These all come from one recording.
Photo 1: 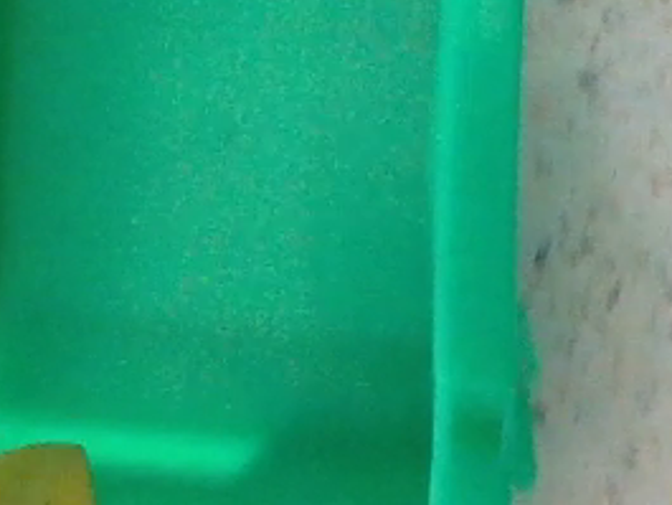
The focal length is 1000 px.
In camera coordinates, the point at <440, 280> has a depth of 12.8cm.
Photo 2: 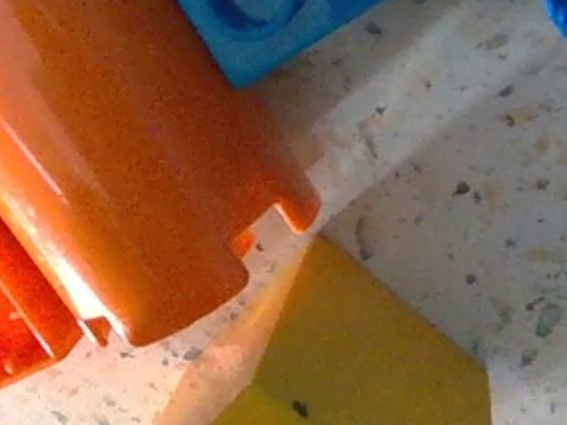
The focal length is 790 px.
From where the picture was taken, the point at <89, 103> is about 7.6cm away.
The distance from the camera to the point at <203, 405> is 8.5cm.
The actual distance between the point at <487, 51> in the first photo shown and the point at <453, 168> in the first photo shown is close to 1.5cm.
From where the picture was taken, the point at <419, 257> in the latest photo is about 10.5cm away.
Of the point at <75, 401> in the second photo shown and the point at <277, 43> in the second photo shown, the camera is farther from the point at <75, 401> in the second photo shown.
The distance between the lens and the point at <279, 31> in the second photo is 7.8cm.
